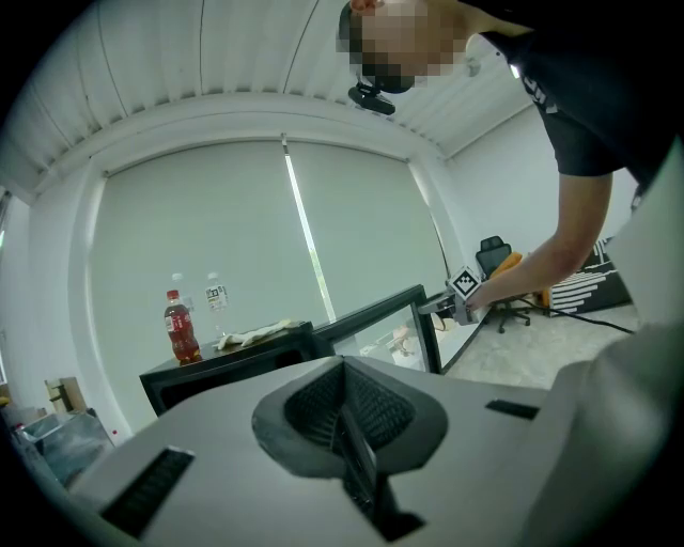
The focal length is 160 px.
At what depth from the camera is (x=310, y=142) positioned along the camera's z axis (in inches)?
51.85

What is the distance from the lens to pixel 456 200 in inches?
79.01

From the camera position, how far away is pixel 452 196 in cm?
197.0

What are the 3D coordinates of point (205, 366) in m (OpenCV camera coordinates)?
(-0.251, 0.170, 0.229)

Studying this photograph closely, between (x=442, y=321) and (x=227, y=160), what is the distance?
2375 millimetres

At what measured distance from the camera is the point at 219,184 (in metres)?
0.929

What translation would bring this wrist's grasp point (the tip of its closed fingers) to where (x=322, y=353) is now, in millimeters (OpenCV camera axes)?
(-40, 94, 184)

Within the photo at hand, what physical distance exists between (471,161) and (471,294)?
3.104 metres

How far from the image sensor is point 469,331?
1.537 meters

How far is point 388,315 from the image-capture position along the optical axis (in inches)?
15.79

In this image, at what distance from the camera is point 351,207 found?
1.361m

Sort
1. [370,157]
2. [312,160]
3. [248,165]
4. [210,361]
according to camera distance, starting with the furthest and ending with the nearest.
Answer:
[370,157] > [312,160] > [248,165] > [210,361]

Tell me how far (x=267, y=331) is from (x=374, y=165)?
200.4 centimetres

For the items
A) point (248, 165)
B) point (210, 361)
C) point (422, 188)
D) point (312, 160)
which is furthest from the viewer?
point (422, 188)

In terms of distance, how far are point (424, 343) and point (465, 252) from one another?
6.549 feet

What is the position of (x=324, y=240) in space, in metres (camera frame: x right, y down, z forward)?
(-0.109, -0.273, 1.197)

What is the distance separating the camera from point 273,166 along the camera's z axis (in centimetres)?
112.3

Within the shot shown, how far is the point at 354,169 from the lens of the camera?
4.848ft

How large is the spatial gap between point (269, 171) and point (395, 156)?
5.599 ft

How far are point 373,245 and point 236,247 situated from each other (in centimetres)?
107.1

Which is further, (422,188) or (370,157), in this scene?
(422,188)

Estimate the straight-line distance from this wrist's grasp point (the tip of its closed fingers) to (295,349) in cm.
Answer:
24.4

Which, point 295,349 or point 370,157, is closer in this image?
point 295,349

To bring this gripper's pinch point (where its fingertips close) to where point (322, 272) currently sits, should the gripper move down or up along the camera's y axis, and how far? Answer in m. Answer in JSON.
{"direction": "up", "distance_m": 0.082}

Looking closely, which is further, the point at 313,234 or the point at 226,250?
the point at 313,234

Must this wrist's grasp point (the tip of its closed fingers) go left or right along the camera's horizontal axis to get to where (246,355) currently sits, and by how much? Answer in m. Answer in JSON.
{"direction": "left", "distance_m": 0.185}

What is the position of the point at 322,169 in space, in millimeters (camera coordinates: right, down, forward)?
(-152, -987, 1312)
